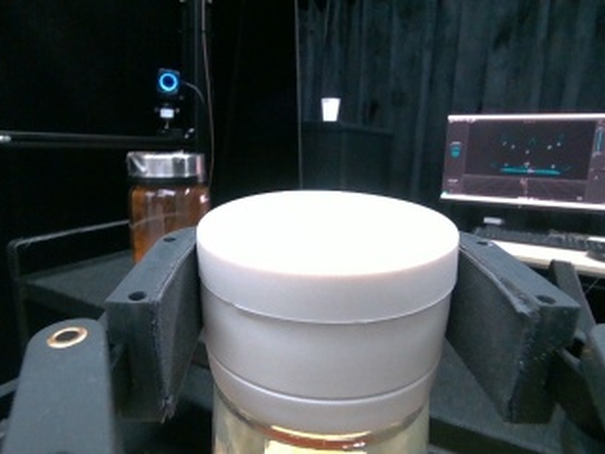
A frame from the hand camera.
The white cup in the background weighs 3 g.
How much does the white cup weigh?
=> 3 g
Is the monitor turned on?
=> Yes, it's on.
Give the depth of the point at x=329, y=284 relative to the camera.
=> 2.6in from the camera.
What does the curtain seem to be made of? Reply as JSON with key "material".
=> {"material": "fabric"}
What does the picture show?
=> A black gripper holds a jar by its pale lid, with another jar, a small glowing blue ring and a computer monitor in the background.
